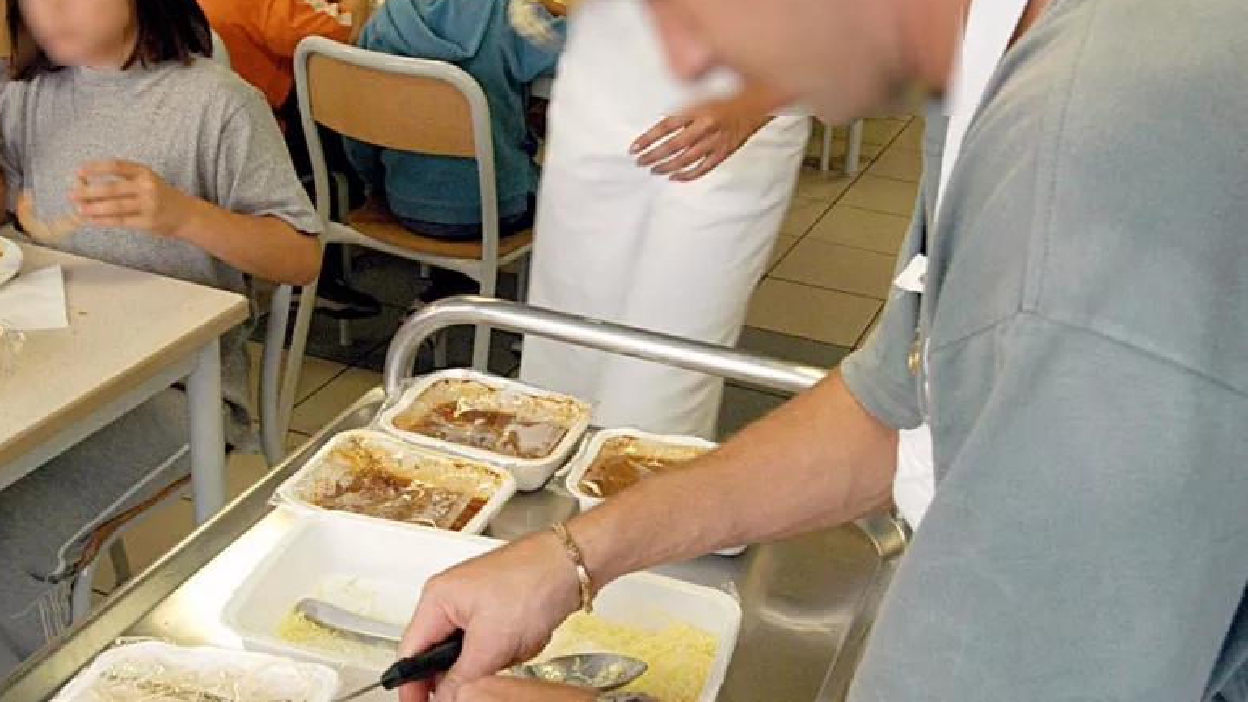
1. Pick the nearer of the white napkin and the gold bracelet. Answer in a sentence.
Between the white napkin and the gold bracelet, the one closer to the camera is the gold bracelet.
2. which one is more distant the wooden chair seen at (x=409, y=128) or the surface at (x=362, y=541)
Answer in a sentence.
Between the wooden chair seen at (x=409, y=128) and the surface at (x=362, y=541), the more distant from the lens is the wooden chair seen at (x=409, y=128).
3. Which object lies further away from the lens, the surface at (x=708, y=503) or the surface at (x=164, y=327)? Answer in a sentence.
Of the surface at (x=708, y=503) and the surface at (x=164, y=327), the more distant from the viewpoint is the surface at (x=164, y=327).
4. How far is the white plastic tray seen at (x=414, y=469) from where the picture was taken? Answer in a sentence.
Relative to the camera, the white plastic tray seen at (x=414, y=469) sits at a depth of 1.88 m.
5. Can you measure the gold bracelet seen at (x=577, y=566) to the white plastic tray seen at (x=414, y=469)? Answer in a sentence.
The white plastic tray seen at (x=414, y=469) lies at a distance from the gold bracelet seen at (x=577, y=566) of about 0.32 m.
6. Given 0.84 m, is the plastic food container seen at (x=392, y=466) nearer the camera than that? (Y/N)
N.
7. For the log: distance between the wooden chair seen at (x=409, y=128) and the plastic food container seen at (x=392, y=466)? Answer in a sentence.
The straight-line distance between the wooden chair seen at (x=409, y=128) and the plastic food container seen at (x=392, y=466) is 1.19 m.
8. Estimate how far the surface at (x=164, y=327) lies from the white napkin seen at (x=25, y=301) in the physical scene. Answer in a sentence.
The estimated distance from the surface at (x=164, y=327) to the white napkin seen at (x=25, y=301) is 0.18 m.
